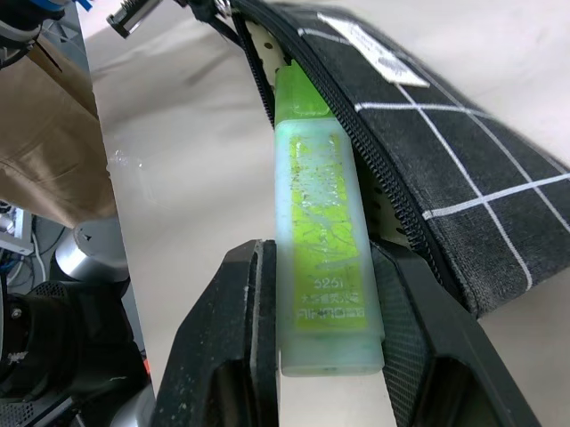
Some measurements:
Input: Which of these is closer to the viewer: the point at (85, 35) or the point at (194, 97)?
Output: point at (194, 97)
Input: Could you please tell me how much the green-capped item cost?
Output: Sorry, the photo can't show that.
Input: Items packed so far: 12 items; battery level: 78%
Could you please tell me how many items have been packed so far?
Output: So far, 12 items have been packed.
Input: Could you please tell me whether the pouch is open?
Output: Yes, it is.
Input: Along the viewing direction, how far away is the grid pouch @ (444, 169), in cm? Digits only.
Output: 11
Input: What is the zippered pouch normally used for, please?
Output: Storing and carrying small items.
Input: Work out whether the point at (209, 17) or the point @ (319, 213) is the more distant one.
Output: point at (209, 17)
